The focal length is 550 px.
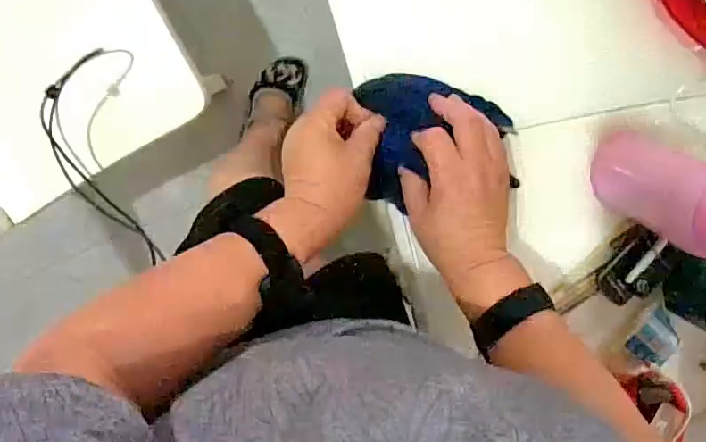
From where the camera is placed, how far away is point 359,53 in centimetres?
46.6

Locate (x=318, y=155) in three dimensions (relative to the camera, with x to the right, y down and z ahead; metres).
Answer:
(-0.026, -0.051, 0.422)

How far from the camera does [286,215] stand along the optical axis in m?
0.402

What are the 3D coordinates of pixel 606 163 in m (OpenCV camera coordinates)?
(0.237, -0.063, 0.483)

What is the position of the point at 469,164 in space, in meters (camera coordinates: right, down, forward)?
(0.090, -0.046, 0.422)

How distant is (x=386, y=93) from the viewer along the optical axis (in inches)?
18.43

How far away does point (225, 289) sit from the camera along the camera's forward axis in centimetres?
34.8

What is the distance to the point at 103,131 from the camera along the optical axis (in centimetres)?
75.0

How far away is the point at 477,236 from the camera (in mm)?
422

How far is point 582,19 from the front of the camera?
18.48 inches

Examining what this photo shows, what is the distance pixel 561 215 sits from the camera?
1.699 feet

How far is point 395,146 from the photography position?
46.9cm
